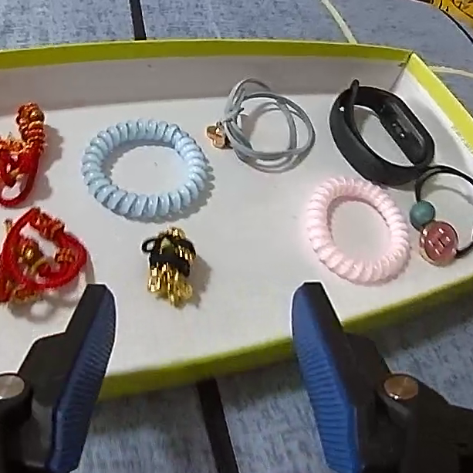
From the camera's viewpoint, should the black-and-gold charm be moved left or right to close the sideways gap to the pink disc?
right

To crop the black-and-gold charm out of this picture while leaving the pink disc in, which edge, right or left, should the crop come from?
left

